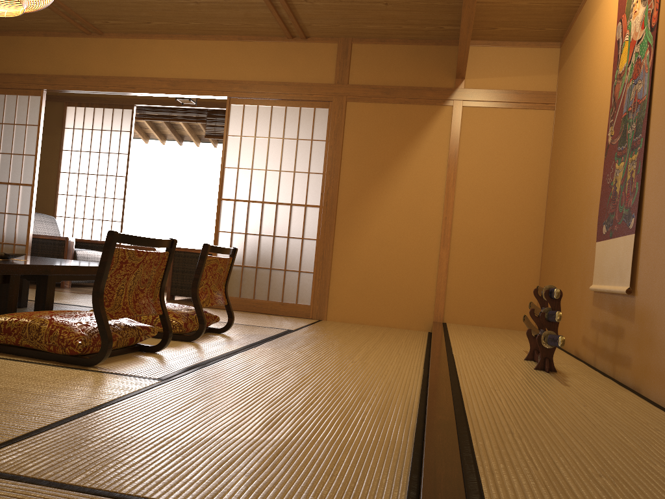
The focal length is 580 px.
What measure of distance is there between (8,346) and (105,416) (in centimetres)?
101

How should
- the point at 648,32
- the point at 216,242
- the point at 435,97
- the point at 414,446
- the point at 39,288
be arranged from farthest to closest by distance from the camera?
the point at 216,242, the point at 435,97, the point at 39,288, the point at 648,32, the point at 414,446

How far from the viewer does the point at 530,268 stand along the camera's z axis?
15.6 ft

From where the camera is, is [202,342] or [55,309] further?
[55,309]

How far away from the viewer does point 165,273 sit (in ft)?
8.85

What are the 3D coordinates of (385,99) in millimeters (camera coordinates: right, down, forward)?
(461, -1403, 5010)

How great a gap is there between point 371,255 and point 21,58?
3960 millimetres

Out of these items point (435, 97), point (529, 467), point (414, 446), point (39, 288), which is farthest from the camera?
point (435, 97)

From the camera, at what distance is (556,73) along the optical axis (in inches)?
188

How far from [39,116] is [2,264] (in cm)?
358

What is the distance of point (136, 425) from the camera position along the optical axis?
5.21 feet

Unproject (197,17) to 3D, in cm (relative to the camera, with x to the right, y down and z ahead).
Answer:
(-116, -209, 494)

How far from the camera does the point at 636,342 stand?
94.5 inches

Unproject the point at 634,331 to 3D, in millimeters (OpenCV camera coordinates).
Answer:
(1277, 299, 2438)

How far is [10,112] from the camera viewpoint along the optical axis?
29.5 ft

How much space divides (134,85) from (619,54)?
4.18 m

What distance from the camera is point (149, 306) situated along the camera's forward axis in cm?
257

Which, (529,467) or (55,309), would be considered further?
(55,309)

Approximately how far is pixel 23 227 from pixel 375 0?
22.9 ft

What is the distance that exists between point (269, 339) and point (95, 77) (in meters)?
3.51

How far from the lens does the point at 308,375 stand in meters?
2.50

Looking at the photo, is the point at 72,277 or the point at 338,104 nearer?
the point at 72,277

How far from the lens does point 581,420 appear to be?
1729 millimetres
